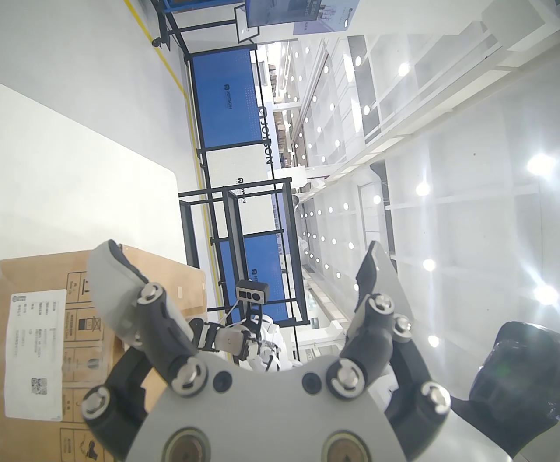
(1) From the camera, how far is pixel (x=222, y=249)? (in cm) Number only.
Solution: 316
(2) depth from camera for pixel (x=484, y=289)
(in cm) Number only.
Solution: 328
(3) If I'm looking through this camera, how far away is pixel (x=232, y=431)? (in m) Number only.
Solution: 0.05
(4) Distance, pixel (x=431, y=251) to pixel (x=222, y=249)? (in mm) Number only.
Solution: 4025
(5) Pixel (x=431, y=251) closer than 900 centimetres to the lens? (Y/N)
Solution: Y.
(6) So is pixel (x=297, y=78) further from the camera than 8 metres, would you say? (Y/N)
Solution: N.
